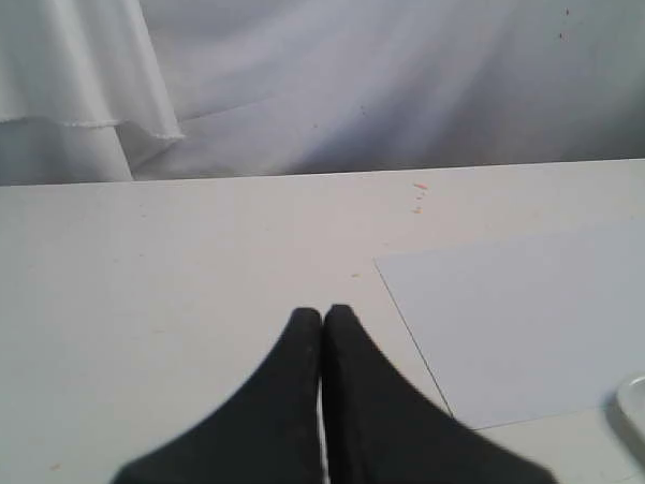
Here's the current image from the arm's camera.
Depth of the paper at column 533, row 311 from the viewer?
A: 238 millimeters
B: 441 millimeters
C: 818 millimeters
B
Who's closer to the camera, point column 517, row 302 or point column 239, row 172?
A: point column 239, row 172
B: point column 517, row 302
B
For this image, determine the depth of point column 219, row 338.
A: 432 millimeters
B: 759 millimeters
A
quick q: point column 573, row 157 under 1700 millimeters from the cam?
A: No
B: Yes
B
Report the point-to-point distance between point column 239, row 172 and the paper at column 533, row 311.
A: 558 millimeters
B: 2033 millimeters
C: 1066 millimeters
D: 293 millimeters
A
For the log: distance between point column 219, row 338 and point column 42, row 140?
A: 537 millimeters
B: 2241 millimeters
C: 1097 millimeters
A
